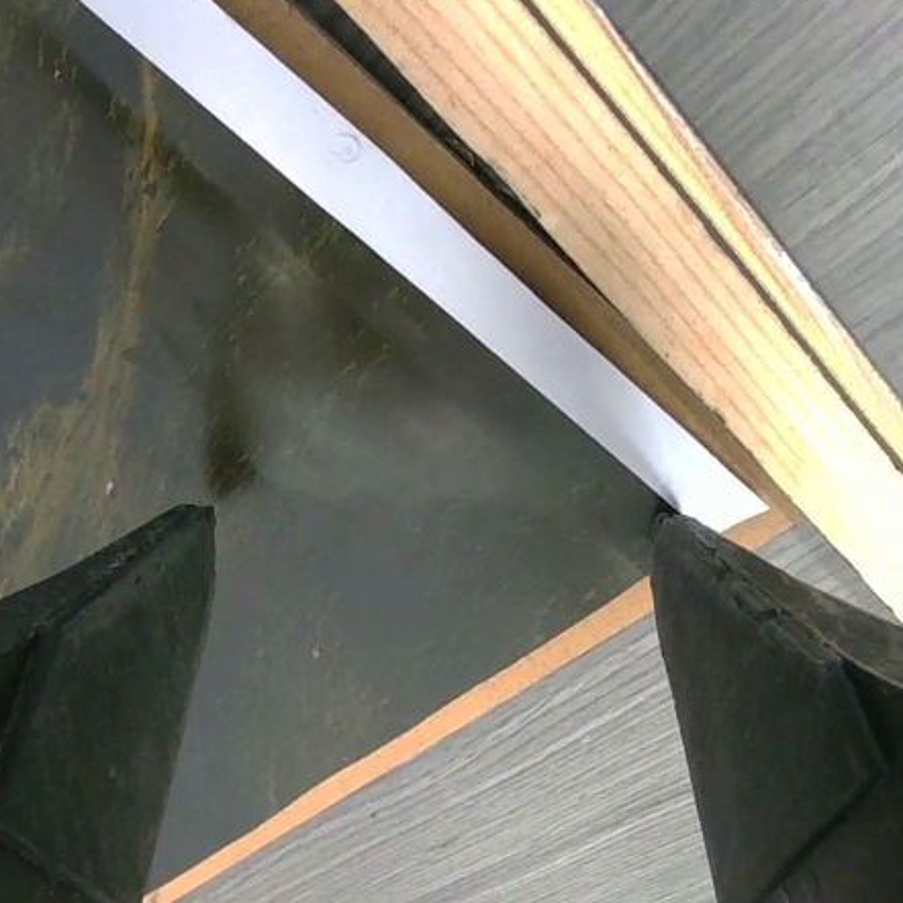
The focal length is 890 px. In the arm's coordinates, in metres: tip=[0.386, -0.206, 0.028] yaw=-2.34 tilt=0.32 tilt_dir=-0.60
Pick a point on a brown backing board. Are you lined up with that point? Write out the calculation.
Brown backing board: pixel (458, 716)
Where the gripper would land: (432, 510)
Gap right in the picture ≈ 0.005 m
Gap up in the picture ≈ -0.058 m
Picture right, in the arm's axes = (cos(yaw), sin(yaw)) = (cos(-2.34), sin(-2.34)) = (-0.696, -0.718)
Picture up, in the arm's axes = (-sin(yaw), cos(yaw)) = (0.718, -0.696)
Move = gap right × picture right + gap up × picture up = 0.005 × (-0.696, -0.718) + (-0.058) × (0.718, -0.696) = (-0.045, 0.037) m
New position = tip + move = (0.386, -0.206) + (-0.045, 0.037) = (0.341, -0.169) m
Length of the move = √((-0.045)² + 0.037²) = 0.058 m
Lined up (within 0.02 m)? 0.058 ≥ 0.02, so no
